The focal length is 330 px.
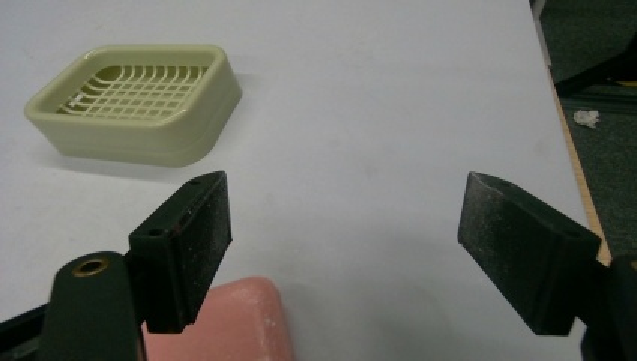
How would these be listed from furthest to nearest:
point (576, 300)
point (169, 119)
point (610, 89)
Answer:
point (610, 89), point (169, 119), point (576, 300)

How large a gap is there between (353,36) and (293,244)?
189mm

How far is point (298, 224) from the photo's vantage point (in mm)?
167

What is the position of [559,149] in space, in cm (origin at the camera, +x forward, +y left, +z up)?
(17.5, -13.0, 1.6)

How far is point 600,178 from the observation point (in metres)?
0.845

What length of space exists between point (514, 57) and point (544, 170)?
101mm

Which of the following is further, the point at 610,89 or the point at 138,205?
the point at 610,89

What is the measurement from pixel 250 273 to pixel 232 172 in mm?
65

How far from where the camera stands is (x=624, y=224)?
0.764 m

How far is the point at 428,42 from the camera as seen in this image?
0.821 feet

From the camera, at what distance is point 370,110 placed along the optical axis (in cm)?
21.1

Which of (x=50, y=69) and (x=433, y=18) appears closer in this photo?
(x=433, y=18)

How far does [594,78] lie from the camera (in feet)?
3.302

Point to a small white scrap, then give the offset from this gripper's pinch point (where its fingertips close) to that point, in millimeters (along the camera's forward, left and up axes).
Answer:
(586,118), offset (854, -793, 192)

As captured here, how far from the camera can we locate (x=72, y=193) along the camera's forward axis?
20.1 cm

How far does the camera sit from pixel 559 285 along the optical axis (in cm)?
6.4

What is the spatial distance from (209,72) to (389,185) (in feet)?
0.430

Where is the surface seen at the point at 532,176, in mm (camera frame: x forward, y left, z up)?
(167, -110, 2)
